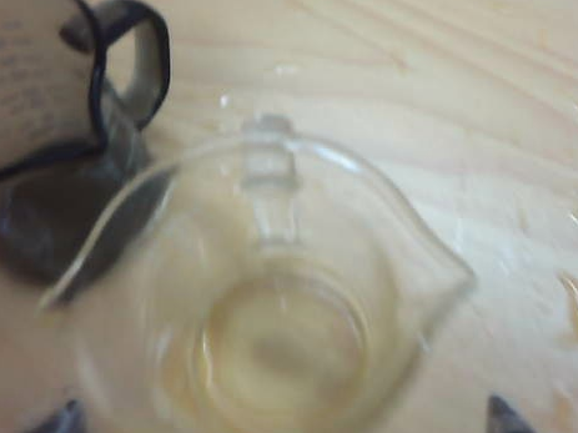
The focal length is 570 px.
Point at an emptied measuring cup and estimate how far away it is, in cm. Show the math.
Location: (249, 337)
Opposite edges: (121, 431), (379, 173)
Apparent size = √((379 - 121)² + (431 - 173)²) = 365 px
True size ≈ 9.6 cm
Distance = focal length × true size / apparent size = 570 × 9.6 / 365 = 15.0 cm
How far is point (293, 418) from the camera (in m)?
0.139
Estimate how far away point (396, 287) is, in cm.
15.4
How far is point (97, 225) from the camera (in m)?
0.146
